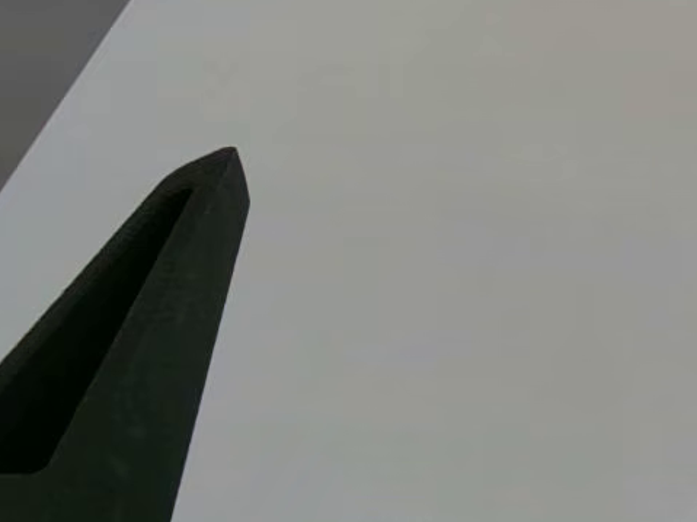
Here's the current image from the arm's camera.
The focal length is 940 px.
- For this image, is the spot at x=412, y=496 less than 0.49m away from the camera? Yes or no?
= Yes
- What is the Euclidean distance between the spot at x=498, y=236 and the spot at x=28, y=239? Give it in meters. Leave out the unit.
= 0.188
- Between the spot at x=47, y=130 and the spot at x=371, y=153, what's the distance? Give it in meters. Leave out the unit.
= 0.148
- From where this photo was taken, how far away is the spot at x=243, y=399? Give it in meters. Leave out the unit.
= 0.340
